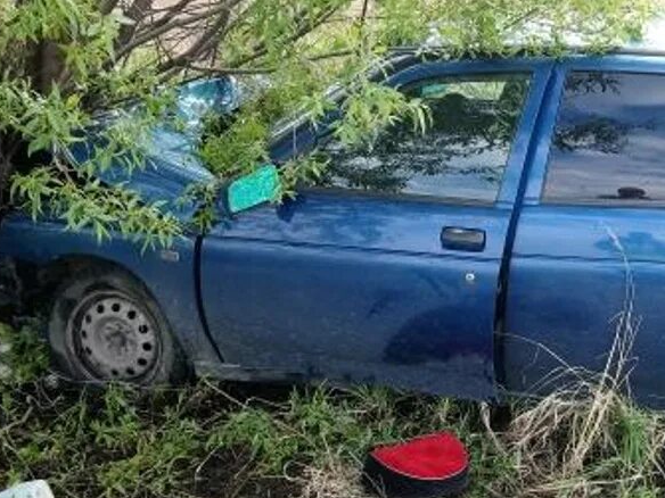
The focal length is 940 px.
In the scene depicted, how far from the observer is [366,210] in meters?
3.18

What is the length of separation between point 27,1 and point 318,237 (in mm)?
1124

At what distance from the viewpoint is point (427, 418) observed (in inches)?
133

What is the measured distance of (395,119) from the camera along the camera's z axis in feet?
10.0

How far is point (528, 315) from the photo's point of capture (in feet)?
9.96

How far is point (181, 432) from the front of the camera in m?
3.40

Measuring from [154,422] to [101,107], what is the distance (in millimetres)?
1163

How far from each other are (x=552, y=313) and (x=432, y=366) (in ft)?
1.55

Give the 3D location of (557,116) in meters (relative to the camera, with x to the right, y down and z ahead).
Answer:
(0.73, -0.43, 3.02)

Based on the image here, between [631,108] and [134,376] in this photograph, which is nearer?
[631,108]

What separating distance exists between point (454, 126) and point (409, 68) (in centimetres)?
25

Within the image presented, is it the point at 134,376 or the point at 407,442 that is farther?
the point at 134,376

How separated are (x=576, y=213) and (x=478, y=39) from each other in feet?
2.19

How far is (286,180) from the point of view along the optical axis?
322 centimetres

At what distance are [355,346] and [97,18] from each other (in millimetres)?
1336

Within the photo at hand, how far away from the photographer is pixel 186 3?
12.3 ft

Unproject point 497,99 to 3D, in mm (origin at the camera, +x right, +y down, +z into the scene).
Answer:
(550, -500, 3113)

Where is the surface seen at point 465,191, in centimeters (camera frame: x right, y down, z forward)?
(44, -19, 307)

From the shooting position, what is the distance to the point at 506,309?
305 centimetres

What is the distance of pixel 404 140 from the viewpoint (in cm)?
321

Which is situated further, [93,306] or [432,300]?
[93,306]
